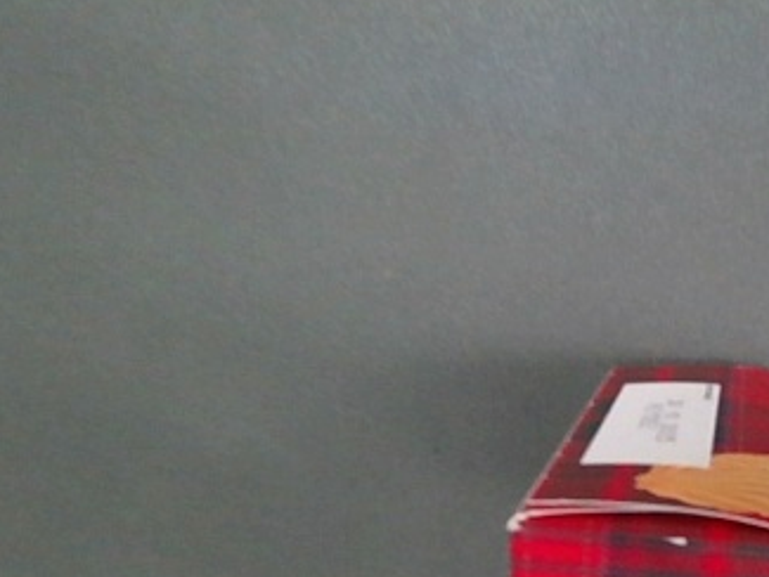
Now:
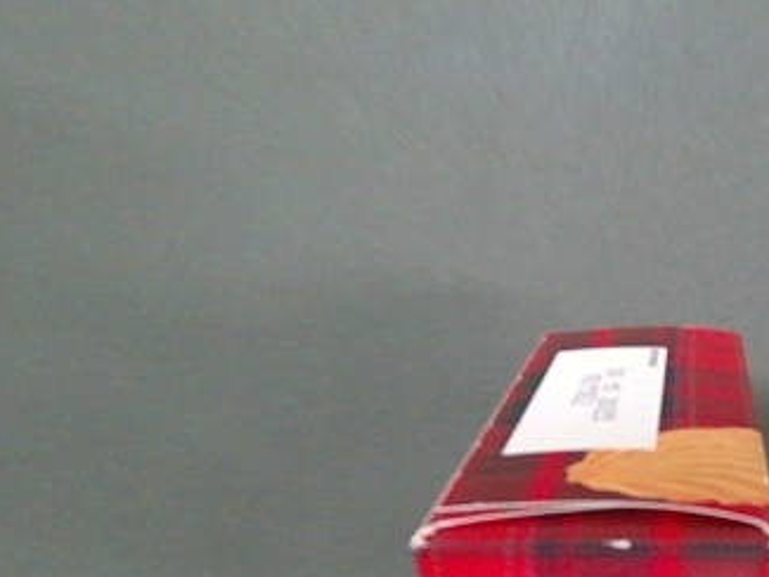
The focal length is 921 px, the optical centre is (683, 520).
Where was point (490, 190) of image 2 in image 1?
[448, 159]
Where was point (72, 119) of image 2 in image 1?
out of view
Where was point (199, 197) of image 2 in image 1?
[73, 153]
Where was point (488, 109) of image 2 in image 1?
[446, 53]
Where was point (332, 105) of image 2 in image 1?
[243, 39]
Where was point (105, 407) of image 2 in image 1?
out of view
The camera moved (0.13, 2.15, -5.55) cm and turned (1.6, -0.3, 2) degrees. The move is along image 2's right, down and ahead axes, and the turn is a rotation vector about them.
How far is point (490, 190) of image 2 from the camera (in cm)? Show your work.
Same point in image 1: (448, 159)
Lens distortion: small
Corrected for the turn = (448, 159) rotated by (-1.6, 0.3, -2) degrees = (444, 197)
Shift in x = 444 - 490 = -46 px
Pixels from centre = 444 - 683 = -239 px
Depth = (focal length * move right - pixels from centre * move ahead) / shift = (921 * 0.13 - (-239) * (-5.55)) / (-46) = (119.73 - 1326.45) / (-46) = -1206.72 / (-46) = 26.2 cm
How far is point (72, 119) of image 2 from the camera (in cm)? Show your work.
Same point in image 1: out of view, so can't triangulate
Depth by eye ~ 25.4 cm
